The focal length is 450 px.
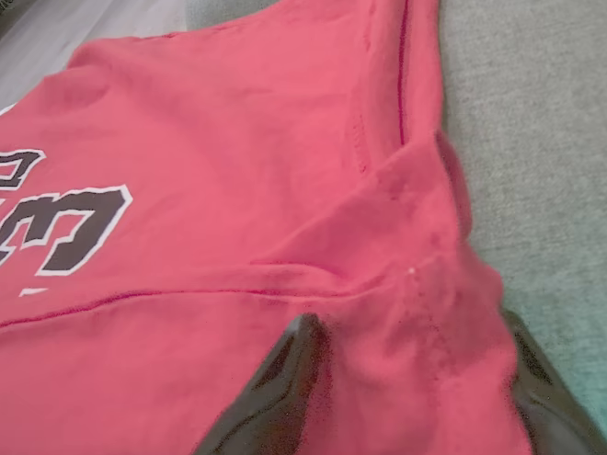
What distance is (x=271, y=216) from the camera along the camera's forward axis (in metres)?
0.14

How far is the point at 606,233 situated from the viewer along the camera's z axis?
0.09 m

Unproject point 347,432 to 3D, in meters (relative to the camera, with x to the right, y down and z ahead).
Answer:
(0.008, 0.040, 0.085)

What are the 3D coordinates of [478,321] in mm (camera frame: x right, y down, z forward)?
(33, 18, 82)

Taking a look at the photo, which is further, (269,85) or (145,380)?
(269,85)

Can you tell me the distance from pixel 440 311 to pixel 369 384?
21 millimetres

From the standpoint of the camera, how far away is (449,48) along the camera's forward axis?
167 millimetres

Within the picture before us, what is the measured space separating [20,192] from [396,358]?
0.673ft

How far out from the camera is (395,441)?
0.08 meters

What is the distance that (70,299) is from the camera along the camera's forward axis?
5.83 inches

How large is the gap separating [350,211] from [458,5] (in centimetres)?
12.7

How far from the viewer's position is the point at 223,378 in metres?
0.11

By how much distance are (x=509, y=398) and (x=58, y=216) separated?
18.4cm

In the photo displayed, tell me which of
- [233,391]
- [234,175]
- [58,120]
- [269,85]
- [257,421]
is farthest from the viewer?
[58,120]

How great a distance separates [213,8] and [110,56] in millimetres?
283

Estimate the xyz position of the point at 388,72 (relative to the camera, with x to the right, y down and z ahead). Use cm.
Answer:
(2.7, -4.9, 14.8)

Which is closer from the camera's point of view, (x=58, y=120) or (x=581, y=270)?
(x=581, y=270)

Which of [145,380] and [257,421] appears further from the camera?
[145,380]

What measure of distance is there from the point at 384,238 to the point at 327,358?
31 mm

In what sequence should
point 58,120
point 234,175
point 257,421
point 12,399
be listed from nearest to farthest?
point 257,421 < point 12,399 < point 234,175 < point 58,120

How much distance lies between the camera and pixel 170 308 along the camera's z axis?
0.414ft

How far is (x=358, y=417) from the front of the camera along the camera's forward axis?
85mm

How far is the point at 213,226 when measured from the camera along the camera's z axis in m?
0.15
